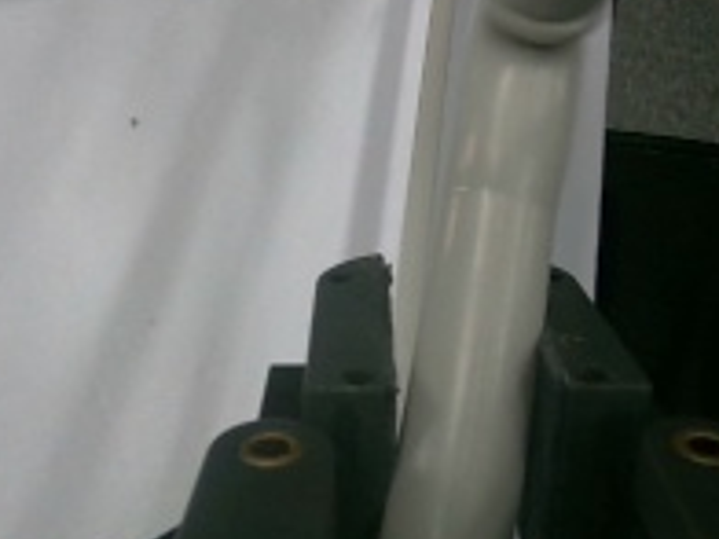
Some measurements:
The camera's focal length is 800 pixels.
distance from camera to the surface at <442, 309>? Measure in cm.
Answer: approximately 8.8 cm
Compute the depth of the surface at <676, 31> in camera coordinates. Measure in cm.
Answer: approximately 103.5 cm
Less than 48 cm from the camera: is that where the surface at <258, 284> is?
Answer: yes
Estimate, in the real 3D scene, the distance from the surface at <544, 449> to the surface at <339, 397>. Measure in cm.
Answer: approximately 2.2 cm
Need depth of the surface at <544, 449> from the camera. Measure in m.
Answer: approximately 0.081 m
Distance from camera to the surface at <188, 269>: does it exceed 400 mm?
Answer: no
